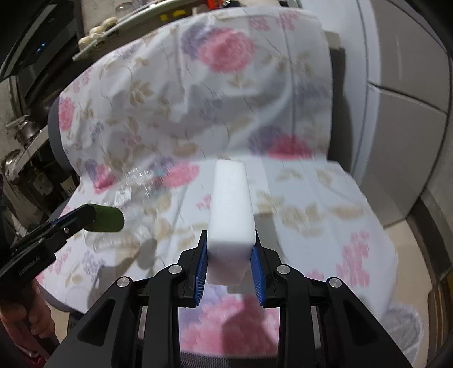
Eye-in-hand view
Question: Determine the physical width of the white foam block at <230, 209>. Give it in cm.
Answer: Approximately 3.0 cm

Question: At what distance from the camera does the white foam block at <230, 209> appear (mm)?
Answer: Approximately 121 mm

